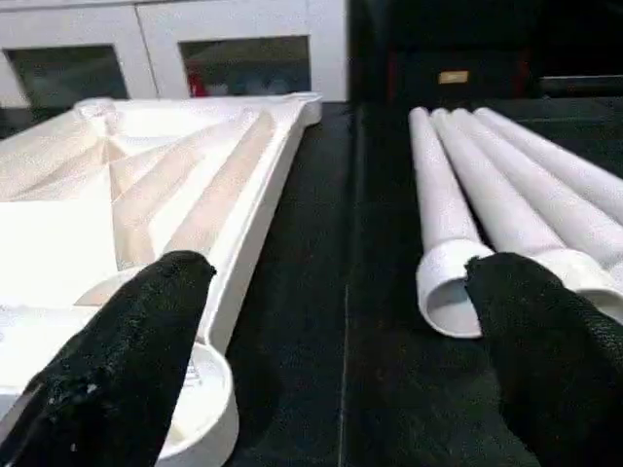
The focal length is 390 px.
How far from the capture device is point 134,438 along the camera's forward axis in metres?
0.066

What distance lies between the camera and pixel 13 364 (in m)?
0.200

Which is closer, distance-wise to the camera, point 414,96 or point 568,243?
point 568,243

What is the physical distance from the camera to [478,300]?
0.095 meters

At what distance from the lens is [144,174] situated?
1.213ft

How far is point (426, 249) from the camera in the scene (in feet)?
0.838

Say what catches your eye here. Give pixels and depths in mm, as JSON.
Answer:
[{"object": "round corner socket", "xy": [199, 389], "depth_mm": 189}]

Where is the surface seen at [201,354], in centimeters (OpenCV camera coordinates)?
(-5.4, 5.9, 18.4)

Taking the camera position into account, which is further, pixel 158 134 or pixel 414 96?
pixel 414 96

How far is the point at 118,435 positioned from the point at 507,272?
0.272ft

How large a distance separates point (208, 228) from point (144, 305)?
251 millimetres

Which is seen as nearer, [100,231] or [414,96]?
[100,231]

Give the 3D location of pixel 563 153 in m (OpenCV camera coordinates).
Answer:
(0.250, -0.079, 0.378)

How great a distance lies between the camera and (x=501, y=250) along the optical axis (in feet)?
0.857

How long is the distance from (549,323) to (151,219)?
35.4cm

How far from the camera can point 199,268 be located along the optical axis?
9.4cm

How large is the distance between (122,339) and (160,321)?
0.011 m

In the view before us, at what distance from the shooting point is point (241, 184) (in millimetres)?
394
